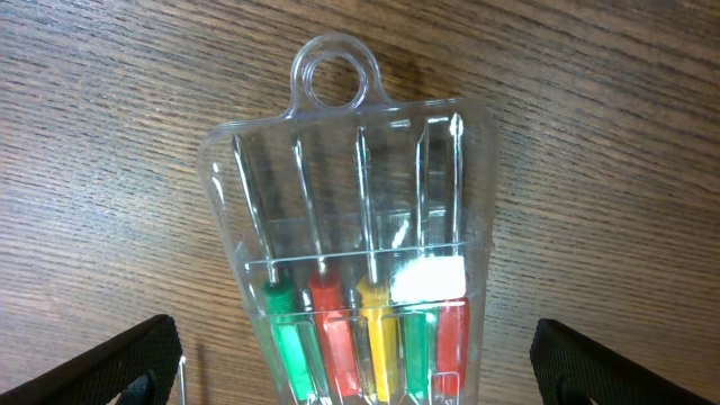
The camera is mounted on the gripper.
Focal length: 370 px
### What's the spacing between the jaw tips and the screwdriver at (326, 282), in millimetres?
My estimate: 27 millimetres.

